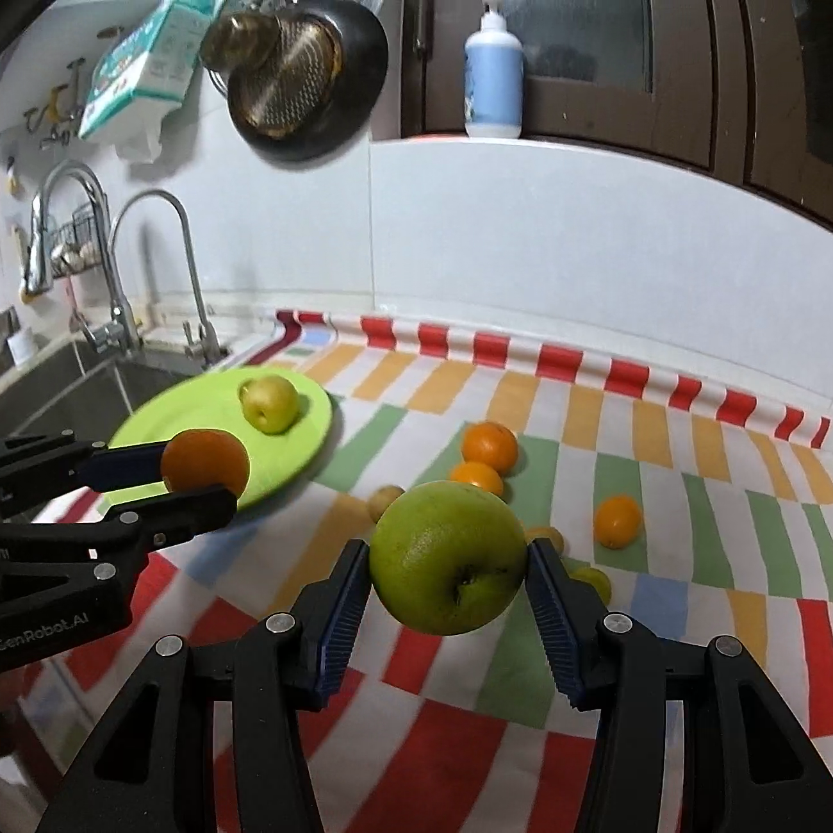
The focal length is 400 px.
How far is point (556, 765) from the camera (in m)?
0.132
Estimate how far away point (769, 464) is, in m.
0.303
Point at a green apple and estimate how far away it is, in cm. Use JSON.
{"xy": [447, 559], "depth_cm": 10.0}
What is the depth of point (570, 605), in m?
0.083
